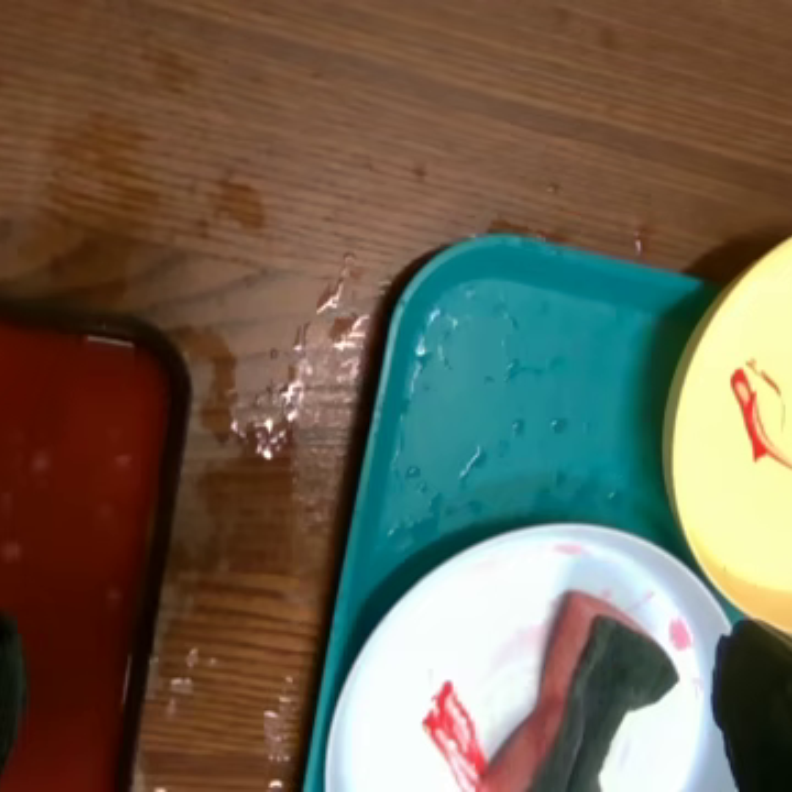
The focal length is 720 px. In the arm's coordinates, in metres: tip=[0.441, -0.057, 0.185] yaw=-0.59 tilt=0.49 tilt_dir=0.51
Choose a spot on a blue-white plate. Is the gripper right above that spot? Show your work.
Blue-white plate: at (480, 639)
Where the gripper would land: (254, 473)
Error right in the picture: about 0.094 m
Error up in the picture: about -0.072 m
Picture right, in the arm's axes = (cos(yaw), sin(yaw)) = (cos(-0.59), sin(-0.59)) = (0.831, -0.556)
Picture up, in the arm's axes = (-sin(yaw), cos(yaw)) = (0.556, 0.831)
Move = error right * picture right + error up * picture up = 0.094 * (0.831, -0.556) + (-0.072) * (0.556, 0.831) = (0.038, -0.112) m
Target = tip + move = (0.441, -0.057) + (0.038, -0.112) = (0.479, -0.169) m
Length of the move = sqrt(0.038^2 + (-0.112)^2) = 0.118 m
Lined up (within 0.02 m)? 0.118 >= 0.02, so no
